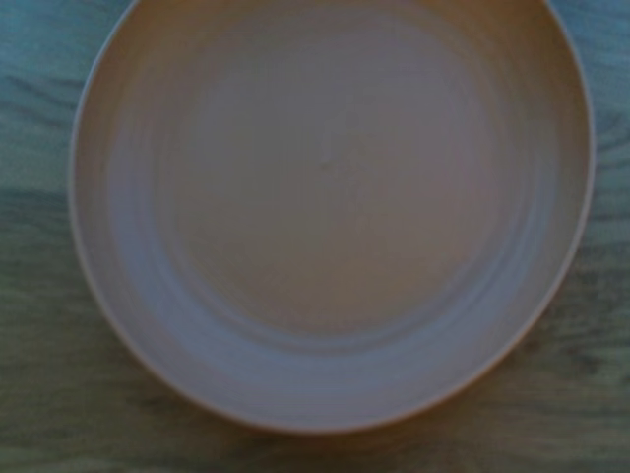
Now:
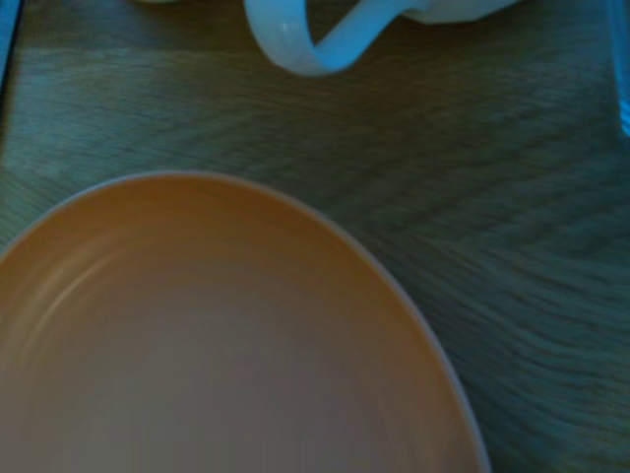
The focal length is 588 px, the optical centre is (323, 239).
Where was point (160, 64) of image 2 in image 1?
out of view
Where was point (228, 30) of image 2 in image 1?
out of view
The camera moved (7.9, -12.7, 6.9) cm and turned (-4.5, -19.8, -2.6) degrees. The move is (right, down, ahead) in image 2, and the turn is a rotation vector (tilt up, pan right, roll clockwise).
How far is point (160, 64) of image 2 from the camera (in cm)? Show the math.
Same point in image 1: out of view, so can't triangulate
Depth ≈ 21.4 cm
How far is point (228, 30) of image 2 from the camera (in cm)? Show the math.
Same point in image 1: out of view, so can't triangulate
Depth ≈ 20.4 cm
